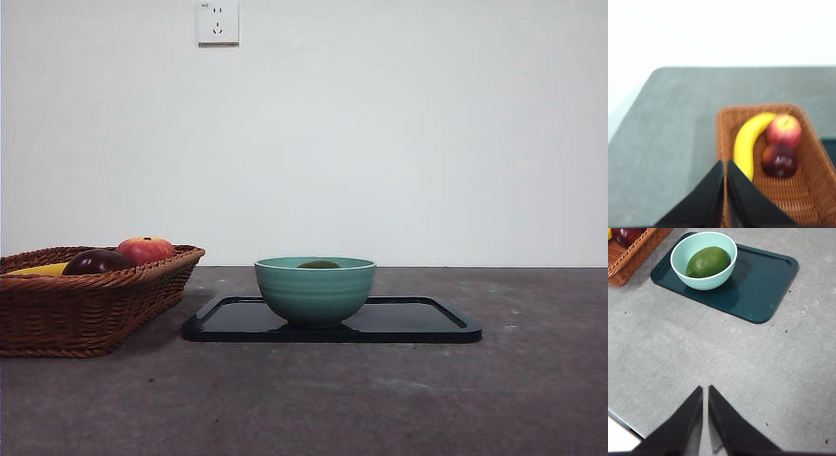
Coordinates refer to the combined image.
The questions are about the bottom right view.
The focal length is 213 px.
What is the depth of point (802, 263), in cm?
41.8
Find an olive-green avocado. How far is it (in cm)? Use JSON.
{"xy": [708, 261], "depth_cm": 37.9}
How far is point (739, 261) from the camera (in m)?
0.439
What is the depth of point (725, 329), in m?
0.372
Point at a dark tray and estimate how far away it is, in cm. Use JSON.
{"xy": [757, 285], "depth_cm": 40.2}
